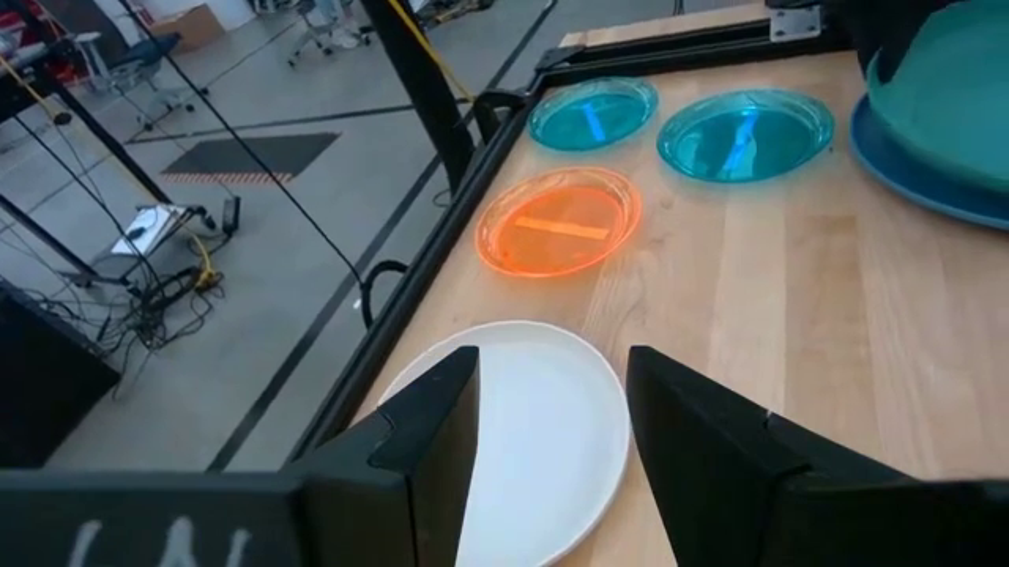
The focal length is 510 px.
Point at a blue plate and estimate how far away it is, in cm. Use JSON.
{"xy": [948, 196], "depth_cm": 36.0}
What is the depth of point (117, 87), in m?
4.449
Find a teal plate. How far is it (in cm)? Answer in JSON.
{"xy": [940, 107], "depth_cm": 43.3}
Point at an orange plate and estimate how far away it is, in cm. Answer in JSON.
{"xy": [555, 226], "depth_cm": 49.6}
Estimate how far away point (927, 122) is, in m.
0.423
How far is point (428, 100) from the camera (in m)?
1.709
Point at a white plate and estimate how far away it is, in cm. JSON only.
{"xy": [555, 419], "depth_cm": 34.9}
